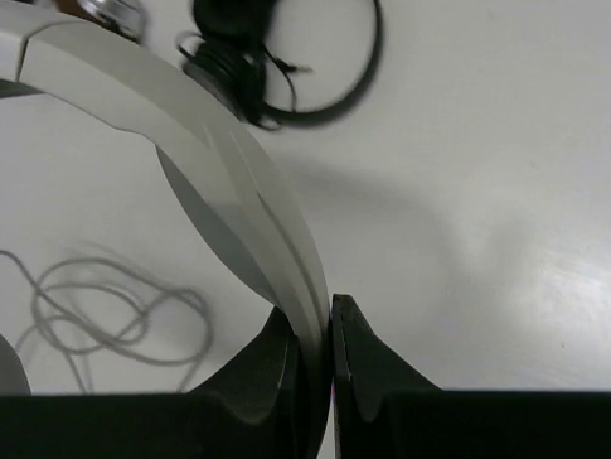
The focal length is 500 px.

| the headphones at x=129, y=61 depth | 4 inches |
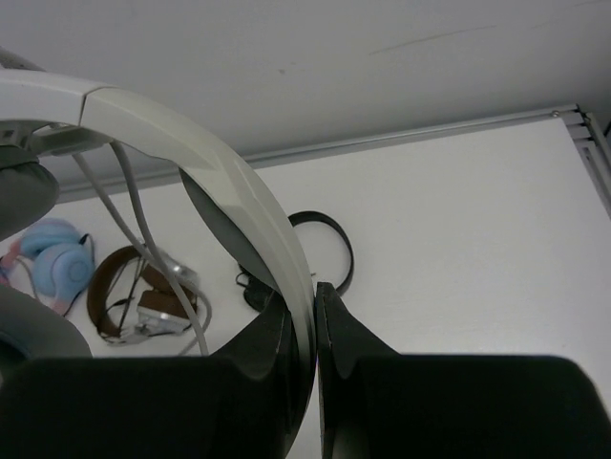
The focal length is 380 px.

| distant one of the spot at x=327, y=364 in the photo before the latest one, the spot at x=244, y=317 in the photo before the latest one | the spot at x=244, y=317 in the photo before the latest one |
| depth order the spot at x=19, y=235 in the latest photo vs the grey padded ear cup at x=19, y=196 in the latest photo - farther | the spot at x=19, y=235 in the latest photo |
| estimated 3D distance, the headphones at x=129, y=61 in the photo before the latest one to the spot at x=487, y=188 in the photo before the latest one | 13 inches |
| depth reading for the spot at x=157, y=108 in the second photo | 4 inches |
